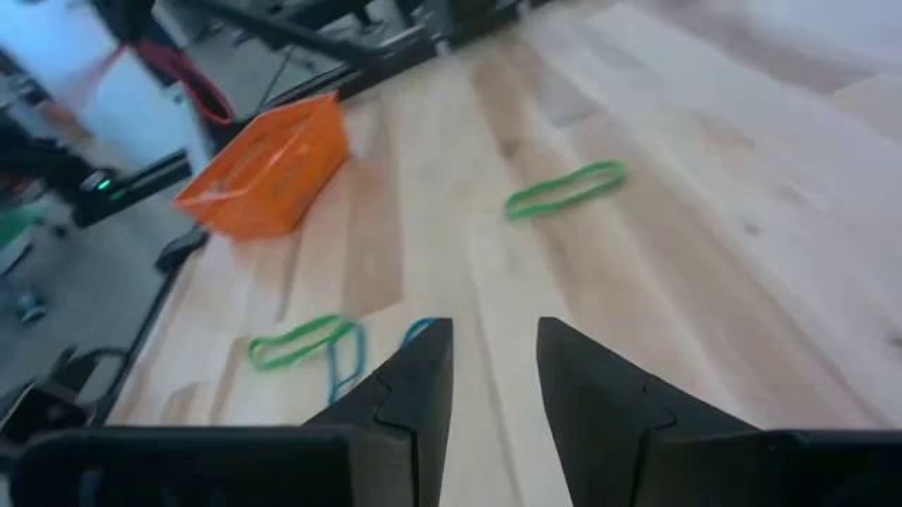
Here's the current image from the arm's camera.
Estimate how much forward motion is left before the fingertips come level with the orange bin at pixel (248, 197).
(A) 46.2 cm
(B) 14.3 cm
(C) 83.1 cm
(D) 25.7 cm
(D)
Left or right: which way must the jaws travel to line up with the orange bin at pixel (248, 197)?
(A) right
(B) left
(B)
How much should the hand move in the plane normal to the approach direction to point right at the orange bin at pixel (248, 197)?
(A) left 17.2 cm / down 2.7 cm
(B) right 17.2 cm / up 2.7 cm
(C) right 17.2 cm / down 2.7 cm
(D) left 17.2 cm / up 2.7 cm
(A)
